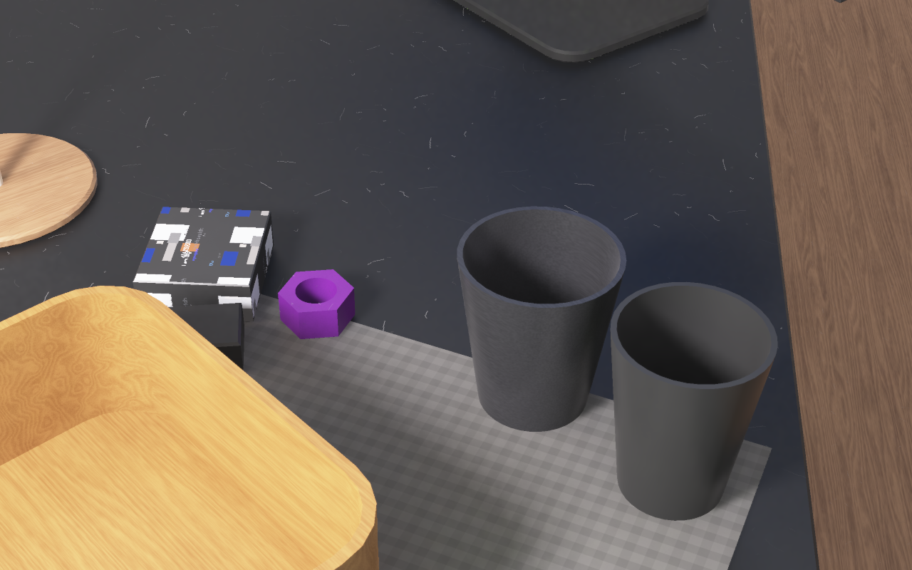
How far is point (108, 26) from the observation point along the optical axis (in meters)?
1.086

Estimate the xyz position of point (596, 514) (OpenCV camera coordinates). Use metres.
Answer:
(0.071, 0.116, 0.676)

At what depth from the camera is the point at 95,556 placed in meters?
0.647

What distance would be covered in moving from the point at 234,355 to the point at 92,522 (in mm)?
129

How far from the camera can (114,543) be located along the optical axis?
65.3 centimetres

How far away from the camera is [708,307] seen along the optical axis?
2.182 feet

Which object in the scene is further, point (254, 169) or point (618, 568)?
point (254, 169)

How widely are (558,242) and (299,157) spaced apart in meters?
0.274

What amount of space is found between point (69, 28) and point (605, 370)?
570 mm

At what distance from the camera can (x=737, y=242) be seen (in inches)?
33.94

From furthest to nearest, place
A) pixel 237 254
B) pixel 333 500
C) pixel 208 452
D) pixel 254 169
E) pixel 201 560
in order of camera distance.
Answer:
pixel 254 169
pixel 237 254
pixel 208 452
pixel 201 560
pixel 333 500

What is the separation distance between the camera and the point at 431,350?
774 millimetres

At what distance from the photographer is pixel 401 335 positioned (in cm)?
78.6

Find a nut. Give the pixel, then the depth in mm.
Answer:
[316,303], 774 mm

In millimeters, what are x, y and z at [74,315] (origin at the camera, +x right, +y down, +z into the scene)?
(-193, 15, 679)

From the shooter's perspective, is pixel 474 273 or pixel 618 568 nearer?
pixel 618 568

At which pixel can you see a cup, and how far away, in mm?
[538,340], 670 mm

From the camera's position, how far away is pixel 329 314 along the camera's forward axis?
0.771 meters

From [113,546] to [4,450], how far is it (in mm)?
87
